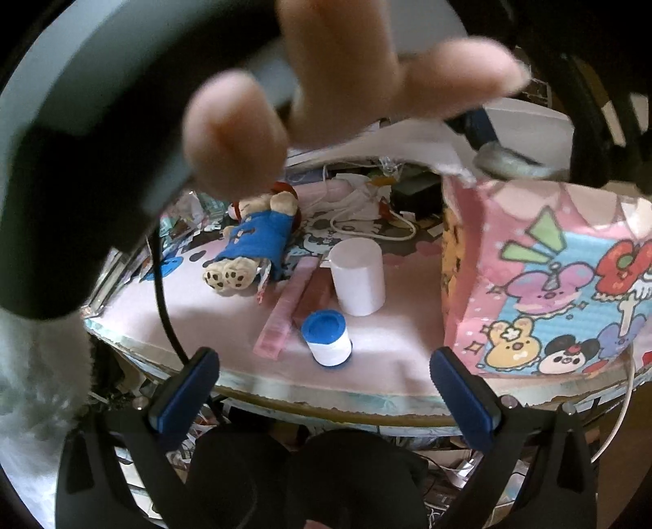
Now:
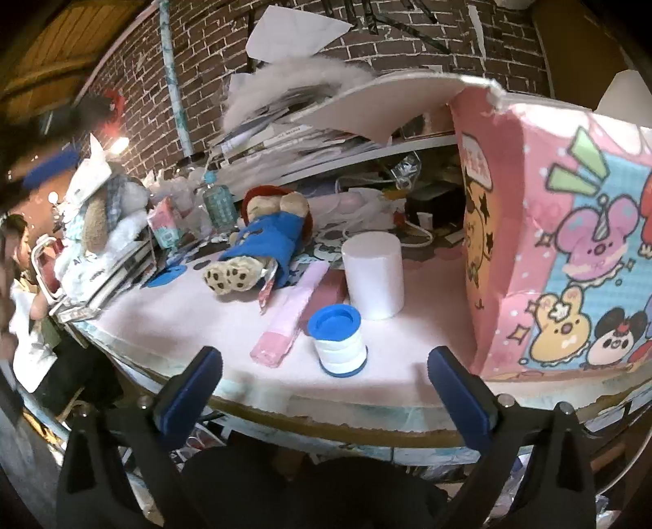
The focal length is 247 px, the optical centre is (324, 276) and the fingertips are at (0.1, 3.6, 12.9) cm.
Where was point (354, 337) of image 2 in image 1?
[341, 339]
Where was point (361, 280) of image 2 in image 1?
[346, 285]
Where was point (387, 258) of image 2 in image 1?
[370, 267]
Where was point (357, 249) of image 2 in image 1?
[342, 259]
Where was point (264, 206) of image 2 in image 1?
[255, 204]
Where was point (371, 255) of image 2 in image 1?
[355, 266]
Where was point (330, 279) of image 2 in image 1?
[319, 279]
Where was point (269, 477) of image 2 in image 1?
[270, 452]
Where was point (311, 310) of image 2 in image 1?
[303, 310]
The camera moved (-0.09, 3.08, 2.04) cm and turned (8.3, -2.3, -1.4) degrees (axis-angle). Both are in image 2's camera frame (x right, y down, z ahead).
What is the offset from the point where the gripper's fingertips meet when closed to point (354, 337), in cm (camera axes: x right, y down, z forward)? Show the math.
Match in image 1: (341, 339)
Lens distortion: small
With the camera's turn undone = (341, 339) rotated by (-8.3, 2.3, 1.4) degrees = (350, 380)
Parallax in y = 380 - 337 = 43 px
Pixels from centre = 380 - 276 = 104 px
Depth = (focal length · move down - pixels from centre · move ahead) / parallax = (247 · 3.08 - 104 · 2.04) / 43 = (760.76 - 212.16) / 43 = 548.6 / 43 = 12.8 cm
Right of the camera = (x - centre x) · depth / focal length = (354 - 324) · 12.8 / 247 = 1.6 cm
Down from the camera = (y - centre y) · depth / focal length = (337 - 276) · 12.8 / 247 = 3.2 cm
From the fingertips = (right, down, depth) - fingertips = (1.6, 3.2, 12.8) - (0.1, 3.6, 12.9) = (1.5, -0.4, -0.1) cm
Would the fingertips close on that exact spot? yes
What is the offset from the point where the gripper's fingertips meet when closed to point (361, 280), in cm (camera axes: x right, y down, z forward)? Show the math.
Match in image 1: (346, 285)
Lens distortion: small
With the camera's turn undone = (346, 285) rotated by (-8.3, 2.3, 1.4) degrees = (356, 322)
Parallax in y = 322 - 280 = 42 px
Pixels from centre = 322 - 276 = 46 px
Depth = (focal length · move down - pixels from centre · move ahead) / parallax = (247 · 3.08 - 46 · 2.04) / 42 = (760.76 - 93.84) / 42 = 666.92 / 42 = 15.9 cm
Right of the camera = (x - centre x) · depth / focal length = (361 - 324) · 15.9 / 247 = 2.4 cm
Down from the camera = (y - centre y) · depth / focal length = (280 - 276) · 15.9 / 247 = 0.3 cm
From the fingertips = (right, down, depth) - fingertips = (2.4, 0.3, 15.9) - (0.1, 3.6, 12.9) = (2.3, -3.3, 3.0) cm
Would the fingertips close on that exact spot? no
